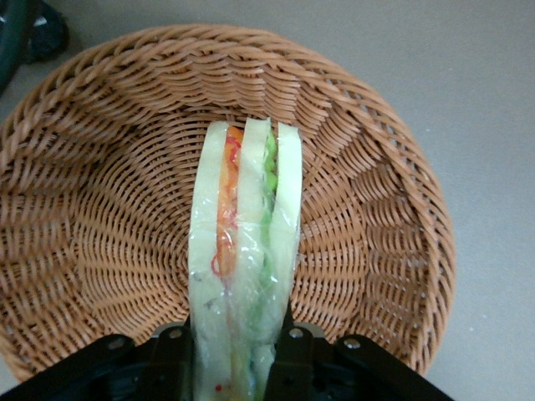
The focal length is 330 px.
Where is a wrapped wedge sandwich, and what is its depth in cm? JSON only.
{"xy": [242, 266], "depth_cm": 12.4}
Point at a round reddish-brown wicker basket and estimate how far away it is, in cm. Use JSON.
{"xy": [92, 210], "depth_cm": 23.0}
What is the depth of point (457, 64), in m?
0.213
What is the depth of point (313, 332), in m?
0.129
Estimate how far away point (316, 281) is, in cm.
23.0
